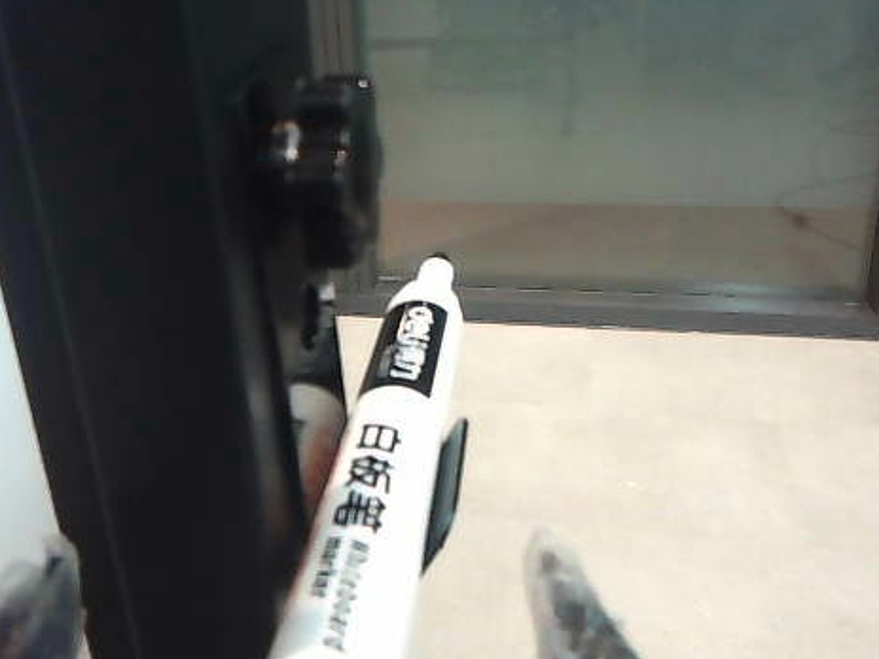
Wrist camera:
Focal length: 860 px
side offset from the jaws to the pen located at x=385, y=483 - right by 0.8 cm
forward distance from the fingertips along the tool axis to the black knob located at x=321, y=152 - 2.8 cm
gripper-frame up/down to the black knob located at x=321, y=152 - up by 3.8 cm
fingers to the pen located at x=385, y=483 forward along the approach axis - 2.2 cm
